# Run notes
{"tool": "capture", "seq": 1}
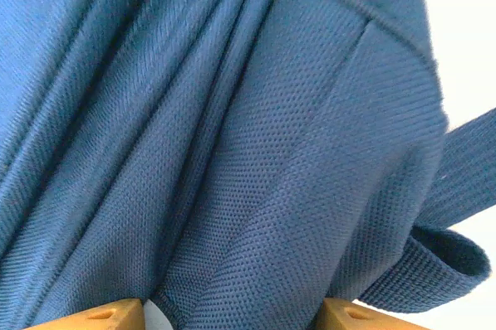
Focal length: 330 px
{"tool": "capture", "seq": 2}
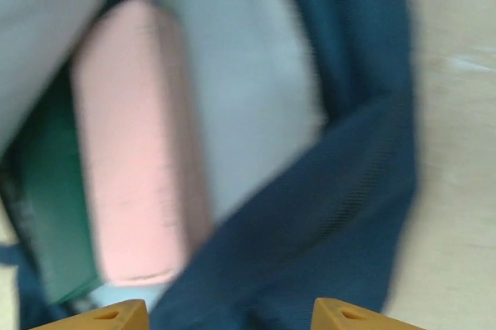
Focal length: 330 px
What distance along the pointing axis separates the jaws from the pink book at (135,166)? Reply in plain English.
Approximately 4.0 inches.
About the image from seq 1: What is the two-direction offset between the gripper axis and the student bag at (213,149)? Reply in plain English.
0.2 inches to the left and 1.8 inches up to line up with the student bag at (213,149).
